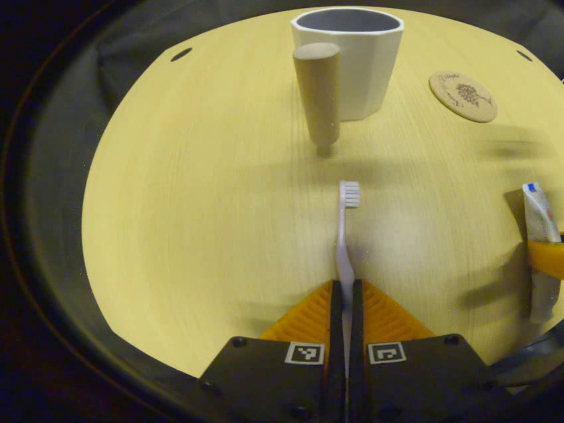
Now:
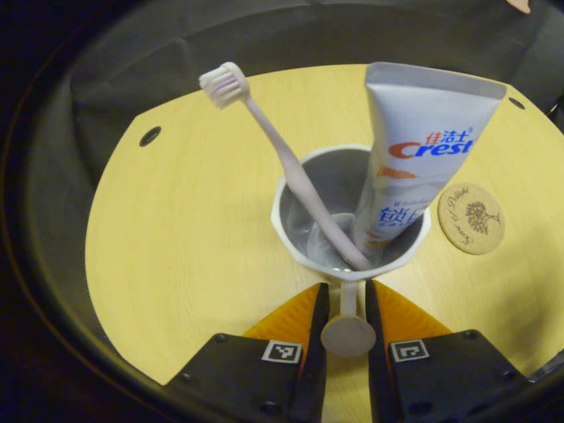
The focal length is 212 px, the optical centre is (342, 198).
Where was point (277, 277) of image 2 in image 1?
[285, 103]
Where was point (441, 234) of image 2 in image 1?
[432, 94]
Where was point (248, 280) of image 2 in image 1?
[259, 107]
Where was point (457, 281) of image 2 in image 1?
[448, 130]
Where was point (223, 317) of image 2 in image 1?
[225, 139]
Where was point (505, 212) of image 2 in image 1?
[497, 102]
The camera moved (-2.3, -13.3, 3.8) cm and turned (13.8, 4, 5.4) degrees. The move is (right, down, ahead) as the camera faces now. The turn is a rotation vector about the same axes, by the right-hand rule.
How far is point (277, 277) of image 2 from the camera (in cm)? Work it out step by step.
Same point in image 1: (285, 103)
Lens distortion: too large to triangulate
Depth ≈ 16.9 cm
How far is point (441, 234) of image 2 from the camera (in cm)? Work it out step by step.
Same point in image 1: (432, 94)
Lens distortion: too large to triangulate
Depth ≈ 19.8 cm
